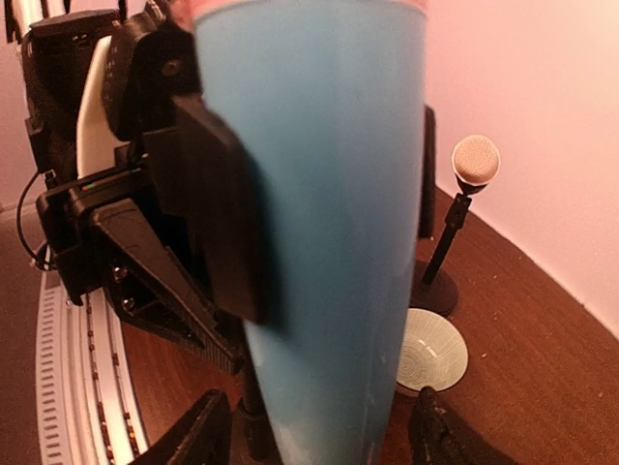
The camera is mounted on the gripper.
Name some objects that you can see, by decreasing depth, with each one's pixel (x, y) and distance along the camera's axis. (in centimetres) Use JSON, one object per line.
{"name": "white bowl", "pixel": [434, 354], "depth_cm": 35.4}
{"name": "microphone on black stand", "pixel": [476, 161], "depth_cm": 27.4}

